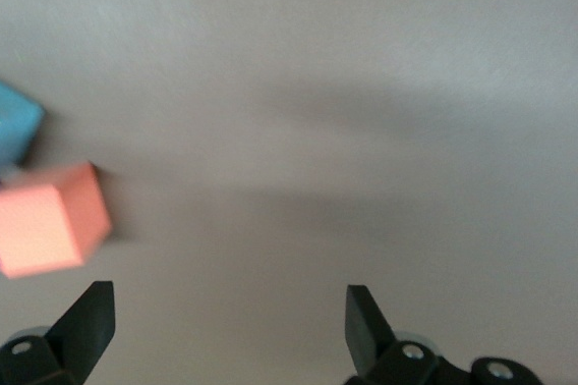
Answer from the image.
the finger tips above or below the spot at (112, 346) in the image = above
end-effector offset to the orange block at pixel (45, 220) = left by 137 mm, up by 8 mm, forward by 110 mm
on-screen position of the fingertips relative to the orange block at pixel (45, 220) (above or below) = below
